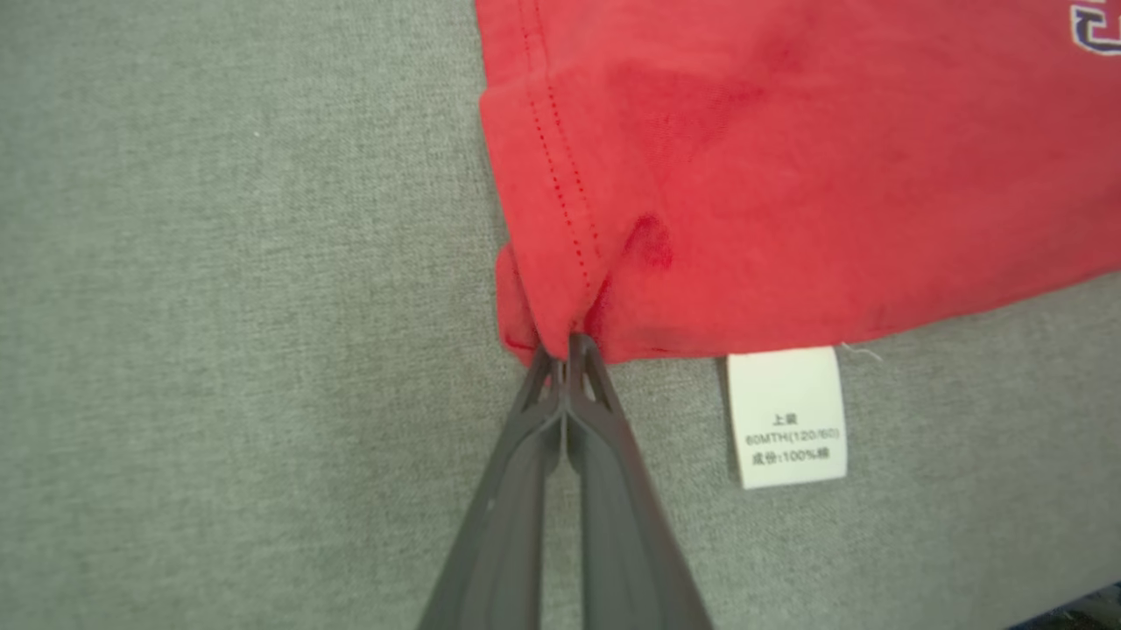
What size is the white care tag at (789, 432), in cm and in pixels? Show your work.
True size ~ 3.1 cm
Opposite edges: (781, 351), (794, 483)
Size in pixels = sqrt((794 - 781)**2 + (483 - 351)**2) = 133 px
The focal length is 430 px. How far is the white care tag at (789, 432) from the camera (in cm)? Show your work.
Distance from the camera = focal length * true size / size in pixels = 430 * 3.1 / 133 = 10.0 cm
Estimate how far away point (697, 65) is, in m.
0.11
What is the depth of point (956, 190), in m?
0.11
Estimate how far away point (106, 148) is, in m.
0.11
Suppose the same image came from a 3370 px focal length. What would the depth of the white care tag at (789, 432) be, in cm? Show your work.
Distance from the camera = focal length * true size / size in pixels = 3370 * 3.1 / 133 = 78.5 cm
